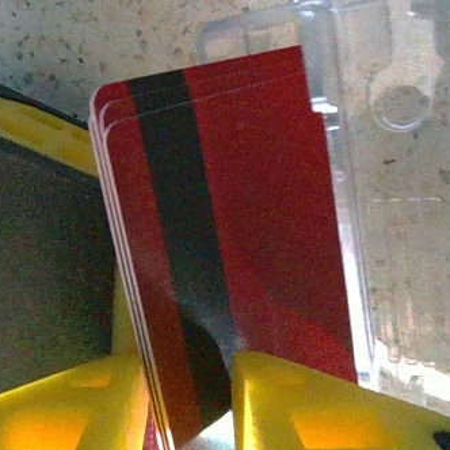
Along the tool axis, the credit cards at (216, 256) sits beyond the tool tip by 5mm.
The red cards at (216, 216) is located 30mm from the end effector's fingertips.
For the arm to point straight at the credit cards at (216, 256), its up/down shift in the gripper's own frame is 22mm up.
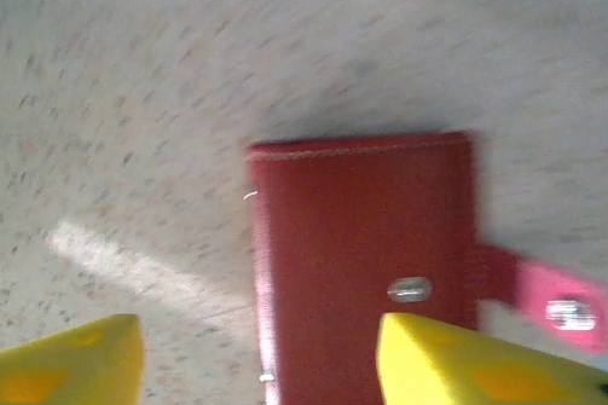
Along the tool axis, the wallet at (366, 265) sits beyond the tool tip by 61mm.
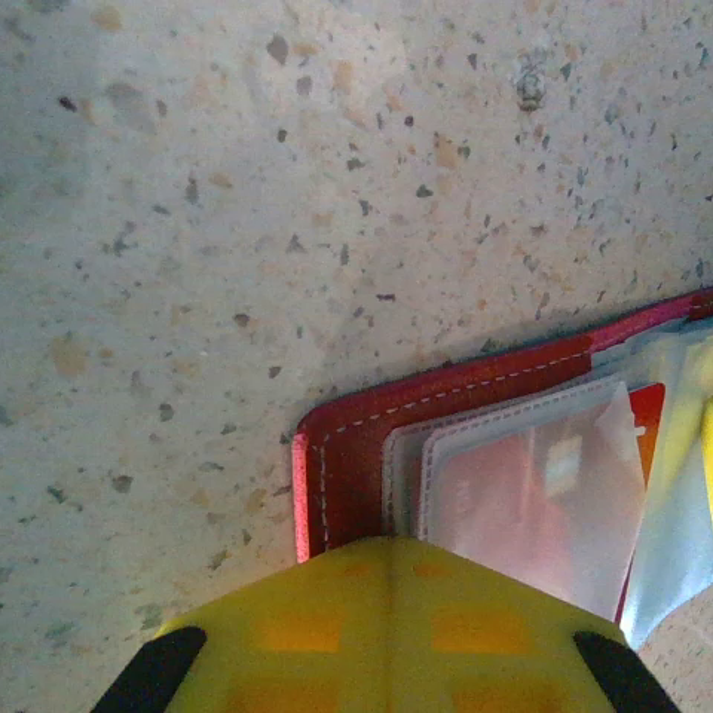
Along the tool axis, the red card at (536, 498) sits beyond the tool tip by 12mm.
